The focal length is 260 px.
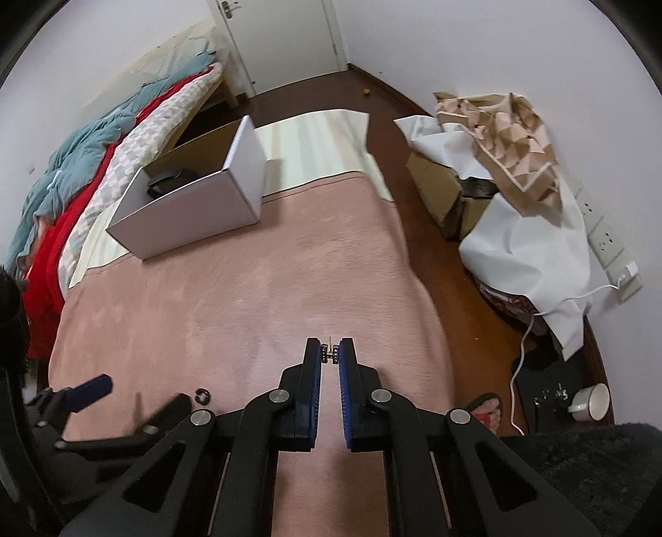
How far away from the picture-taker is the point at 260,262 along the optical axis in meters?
0.22

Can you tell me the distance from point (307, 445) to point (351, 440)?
0.01 metres

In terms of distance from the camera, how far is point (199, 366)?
7.21 inches

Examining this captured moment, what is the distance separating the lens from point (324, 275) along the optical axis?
7.94 inches

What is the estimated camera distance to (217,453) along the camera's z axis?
56 millimetres

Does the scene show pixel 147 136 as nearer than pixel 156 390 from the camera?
No

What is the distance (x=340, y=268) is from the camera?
7.94 inches

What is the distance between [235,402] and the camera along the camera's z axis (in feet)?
0.54

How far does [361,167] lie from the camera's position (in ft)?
0.88

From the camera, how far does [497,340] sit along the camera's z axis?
1.758 feet

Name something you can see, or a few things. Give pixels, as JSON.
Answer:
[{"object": "white cup", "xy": [592, 401]}]

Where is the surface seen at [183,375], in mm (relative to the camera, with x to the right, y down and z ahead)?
(-125, 81, 181)

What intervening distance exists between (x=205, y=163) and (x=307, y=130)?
0.15 m

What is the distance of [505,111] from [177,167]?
77.2 centimetres

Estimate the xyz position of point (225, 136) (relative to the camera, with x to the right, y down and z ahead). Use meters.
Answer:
(-0.131, -0.180, 0.263)

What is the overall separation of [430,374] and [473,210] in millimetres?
533

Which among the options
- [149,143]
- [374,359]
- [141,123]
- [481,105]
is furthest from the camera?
[141,123]

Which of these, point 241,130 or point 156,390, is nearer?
point 156,390
